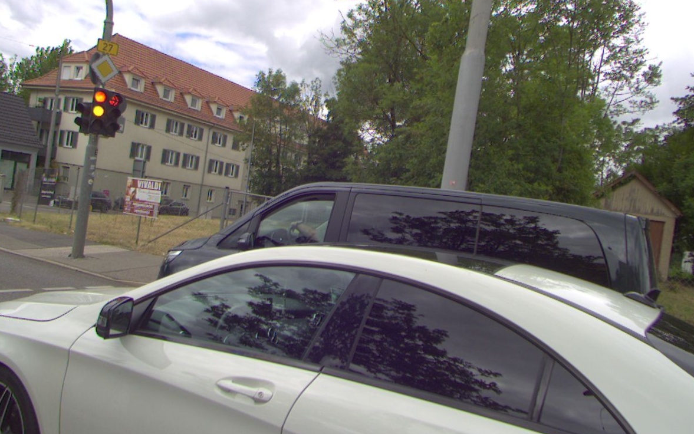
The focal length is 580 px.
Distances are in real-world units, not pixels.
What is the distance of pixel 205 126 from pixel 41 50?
58.8 ft

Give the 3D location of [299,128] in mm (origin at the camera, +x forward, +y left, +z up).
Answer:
(50733, 4235, 7417)

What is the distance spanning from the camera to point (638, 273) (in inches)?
156

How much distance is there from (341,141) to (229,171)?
20.9 m

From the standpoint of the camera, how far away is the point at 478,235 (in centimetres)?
455

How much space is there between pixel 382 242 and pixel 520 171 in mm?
9815

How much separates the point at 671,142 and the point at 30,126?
42.4 m

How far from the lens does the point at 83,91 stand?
4718cm

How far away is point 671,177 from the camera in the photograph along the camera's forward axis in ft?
72.2

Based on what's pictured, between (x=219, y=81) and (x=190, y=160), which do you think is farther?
(x=219, y=81)

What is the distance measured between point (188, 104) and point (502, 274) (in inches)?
2300

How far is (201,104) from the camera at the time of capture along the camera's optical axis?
5864 cm

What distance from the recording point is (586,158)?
12819mm

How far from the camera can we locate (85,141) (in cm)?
4767

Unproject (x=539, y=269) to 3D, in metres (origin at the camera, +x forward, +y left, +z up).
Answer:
(2.38, -0.76, -0.20)

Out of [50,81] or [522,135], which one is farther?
[50,81]

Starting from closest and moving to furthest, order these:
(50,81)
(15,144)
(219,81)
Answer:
(15,144) < (50,81) < (219,81)

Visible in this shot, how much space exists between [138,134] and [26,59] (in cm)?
1644

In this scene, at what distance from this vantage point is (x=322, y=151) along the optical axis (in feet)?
148

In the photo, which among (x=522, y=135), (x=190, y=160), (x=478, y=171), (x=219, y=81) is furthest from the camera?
(x=219, y=81)

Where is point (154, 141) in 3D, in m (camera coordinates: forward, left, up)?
(52.91, 17.93, 6.75)

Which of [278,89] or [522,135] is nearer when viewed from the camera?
[522,135]

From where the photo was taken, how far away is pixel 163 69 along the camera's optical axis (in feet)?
187
